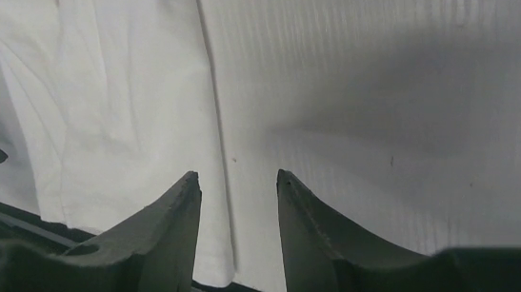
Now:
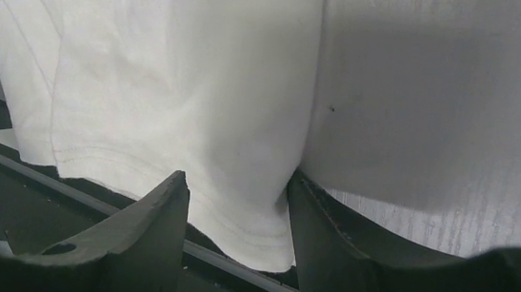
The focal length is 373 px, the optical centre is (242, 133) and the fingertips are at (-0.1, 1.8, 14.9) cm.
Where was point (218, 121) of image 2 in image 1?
[170, 174]
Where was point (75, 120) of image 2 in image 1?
[77, 183]
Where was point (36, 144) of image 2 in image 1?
[51, 205]
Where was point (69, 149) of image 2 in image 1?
[73, 205]
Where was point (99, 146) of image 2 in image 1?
[94, 201]
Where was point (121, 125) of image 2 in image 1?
[108, 183]
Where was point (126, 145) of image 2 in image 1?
[112, 198]
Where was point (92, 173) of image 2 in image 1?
[90, 222]
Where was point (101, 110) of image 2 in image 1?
[94, 174]
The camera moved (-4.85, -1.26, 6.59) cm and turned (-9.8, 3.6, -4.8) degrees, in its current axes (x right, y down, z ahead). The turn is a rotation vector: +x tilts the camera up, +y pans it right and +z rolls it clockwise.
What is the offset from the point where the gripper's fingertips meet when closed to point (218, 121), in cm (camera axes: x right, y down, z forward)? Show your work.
Match in image 1: (170, 174)
Lens distortion: small
Without the rotation = (170, 174) rotated by (9.8, -3.6, 4.8) degrees = (145, 103)
Disparity in x = 145 - 218 = -73 px
Pixels from centre = 145 - 242 = -97 px
Depth = (focal length · move right - pixels from centre · move ahead) / disparity = (373 · (-4.85) - (-97) · 6.59) / (-73) = (-1809.05 - (-639.23)) / (-73) = -1169.82 / (-73) = 16.0 cm
Right of the camera = (x - centre x) · depth / focal length = (218 - 242) · 16.0 / 373 = -1.0 cm
Down from the camera = (y - centre y) · depth / focal length = (121 - 133) · 16.0 / 373 = -0.5 cm
Offset = (right, down, depth) - fingertips = (-1.0, -0.5, 16.0) - (-0.1, 1.8, 14.9) = (-0.9, -2.3, 1.1) cm
Between the fingers? no
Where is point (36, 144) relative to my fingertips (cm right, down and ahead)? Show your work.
Match in image 1: (51, 205)
Lens distortion: small, but the shift is too small to rely on once the turn is undone
Depth by eye ≈ 23.5 cm
Right of the camera = (x - centre x) · depth / focal length = (36 - 242) · 23.5 / 373 = -13.0 cm
Down from the camera = (y - centre y) · depth / focal length = (144 - 133) · 23.5 / 373 = 0.7 cm
Offset = (right, down, depth) - fingertips = (-13.0, 0.7, 23.5) - (-0.1, 1.8, 14.9) = (-12.9, -1.1, 8.6) cm
Between the fingers? no
